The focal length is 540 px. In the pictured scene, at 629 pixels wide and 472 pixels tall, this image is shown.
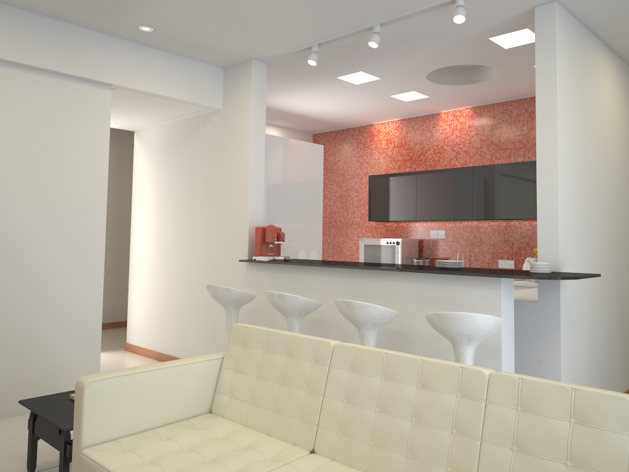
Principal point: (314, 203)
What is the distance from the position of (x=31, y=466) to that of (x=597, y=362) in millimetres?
4121

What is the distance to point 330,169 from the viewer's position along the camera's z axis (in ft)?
28.8

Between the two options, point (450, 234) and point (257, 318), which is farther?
point (450, 234)

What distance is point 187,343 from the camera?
5.87m

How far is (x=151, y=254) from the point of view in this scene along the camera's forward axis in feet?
21.3

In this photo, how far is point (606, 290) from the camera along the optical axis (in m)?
4.62

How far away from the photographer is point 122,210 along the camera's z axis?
28.2 ft

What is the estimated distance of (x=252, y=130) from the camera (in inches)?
211

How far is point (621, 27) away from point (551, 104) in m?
1.20

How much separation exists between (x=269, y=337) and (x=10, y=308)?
2.52m

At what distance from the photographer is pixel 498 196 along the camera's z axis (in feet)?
21.1

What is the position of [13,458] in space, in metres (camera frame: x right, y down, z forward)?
(-1.90, 1.61, 3.44)

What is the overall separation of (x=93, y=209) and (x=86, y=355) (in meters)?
1.26

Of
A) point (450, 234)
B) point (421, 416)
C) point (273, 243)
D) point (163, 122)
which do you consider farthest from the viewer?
point (450, 234)

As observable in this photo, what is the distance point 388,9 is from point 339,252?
4.91 metres

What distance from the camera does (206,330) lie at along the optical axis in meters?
5.66

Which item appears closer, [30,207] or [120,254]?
[30,207]

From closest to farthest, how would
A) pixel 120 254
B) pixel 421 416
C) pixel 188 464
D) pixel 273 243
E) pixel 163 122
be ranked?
1. pixel 421 416
2. pixel 188 464
3. pixel 273 243
4. pixel 163 122
5. pixel 120 254

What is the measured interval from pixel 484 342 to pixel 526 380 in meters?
1.66

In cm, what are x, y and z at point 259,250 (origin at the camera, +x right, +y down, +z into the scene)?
(-51, 43, 508)

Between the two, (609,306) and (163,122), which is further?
(163,122)

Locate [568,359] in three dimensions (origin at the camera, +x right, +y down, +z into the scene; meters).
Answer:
(1.83, 1.12, 3.91)

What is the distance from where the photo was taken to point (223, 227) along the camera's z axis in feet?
18.2
